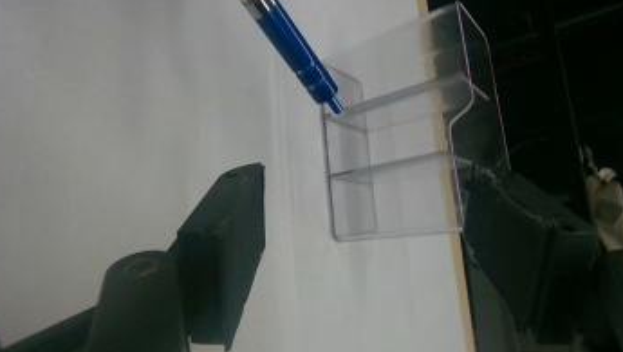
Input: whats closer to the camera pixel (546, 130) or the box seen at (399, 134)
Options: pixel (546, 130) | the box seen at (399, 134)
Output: the box seen at (399, 134)
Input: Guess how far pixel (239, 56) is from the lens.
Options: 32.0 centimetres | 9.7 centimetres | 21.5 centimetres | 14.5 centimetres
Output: 21.5 centimetres
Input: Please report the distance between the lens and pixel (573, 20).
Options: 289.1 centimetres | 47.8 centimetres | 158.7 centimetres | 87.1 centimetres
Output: 158.7 centimetres
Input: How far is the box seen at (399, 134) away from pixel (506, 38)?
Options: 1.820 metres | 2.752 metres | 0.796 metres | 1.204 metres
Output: 1.820 metres
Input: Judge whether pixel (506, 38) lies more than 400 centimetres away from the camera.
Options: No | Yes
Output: No
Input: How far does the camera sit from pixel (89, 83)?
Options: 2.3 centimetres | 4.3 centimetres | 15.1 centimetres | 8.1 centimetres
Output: 15.1 centimetres
